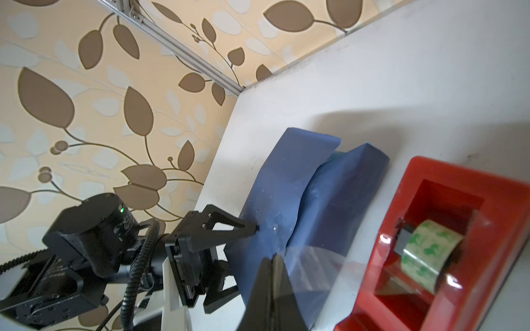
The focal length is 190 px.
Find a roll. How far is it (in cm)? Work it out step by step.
Pixel: (427, 252)
Endpoints: (414, 280), (443, 226)
Apparent size = sqrt((443 - 414)**2 + (280 - 226)**2) = 61 px
Real size ~ 3.8 cm
Depth = focal length * real size / apparent size = 190 * 3.8 / 61 = 11.8 cm
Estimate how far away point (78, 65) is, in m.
0.564
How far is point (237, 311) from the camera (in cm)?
6.3
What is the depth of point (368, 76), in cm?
27.4
